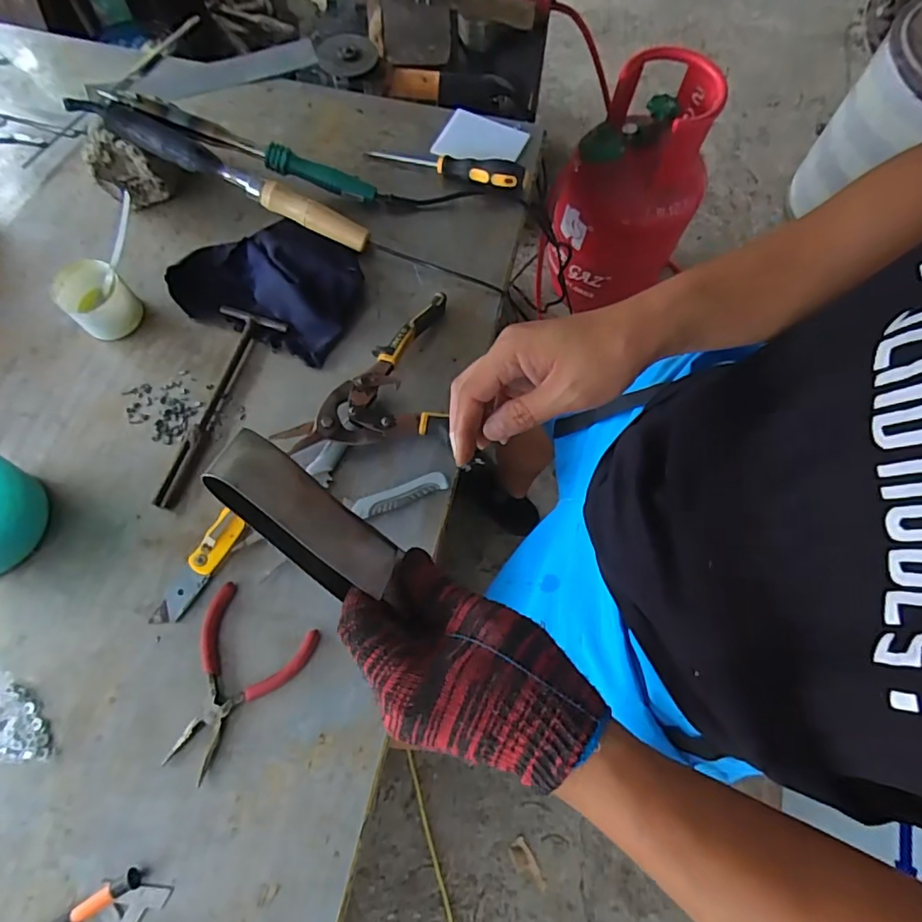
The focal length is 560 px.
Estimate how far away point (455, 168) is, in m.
0.66
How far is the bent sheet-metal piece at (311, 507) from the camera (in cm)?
28.6
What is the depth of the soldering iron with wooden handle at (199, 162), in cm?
60.9
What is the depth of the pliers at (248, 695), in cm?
48.3
